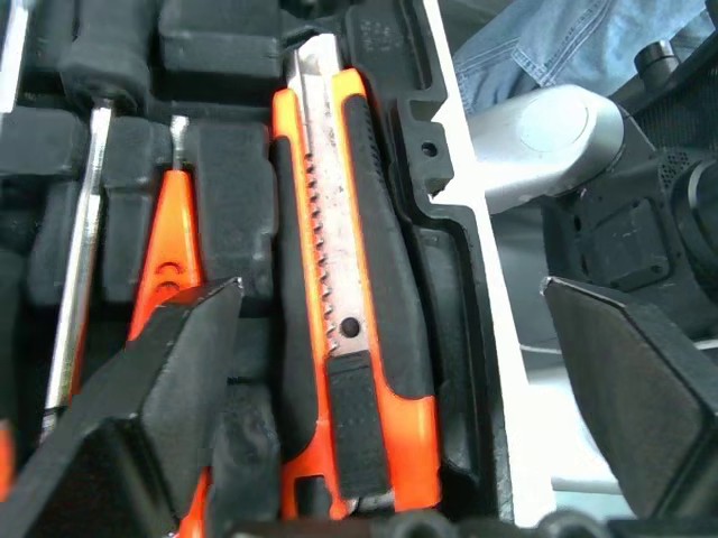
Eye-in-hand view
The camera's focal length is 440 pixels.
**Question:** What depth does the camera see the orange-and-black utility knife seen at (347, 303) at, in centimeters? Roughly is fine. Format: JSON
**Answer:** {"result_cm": 11}

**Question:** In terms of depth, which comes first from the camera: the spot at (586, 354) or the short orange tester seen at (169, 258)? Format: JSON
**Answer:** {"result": "spot at (586, 354)"}

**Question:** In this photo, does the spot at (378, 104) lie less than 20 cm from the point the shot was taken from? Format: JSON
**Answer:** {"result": true}

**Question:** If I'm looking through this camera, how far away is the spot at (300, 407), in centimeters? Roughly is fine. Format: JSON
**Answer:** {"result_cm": 10}

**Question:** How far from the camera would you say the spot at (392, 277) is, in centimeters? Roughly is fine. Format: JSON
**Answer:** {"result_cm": 11}

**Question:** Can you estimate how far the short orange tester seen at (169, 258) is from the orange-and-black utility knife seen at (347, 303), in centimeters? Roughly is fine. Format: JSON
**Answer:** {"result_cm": 4}

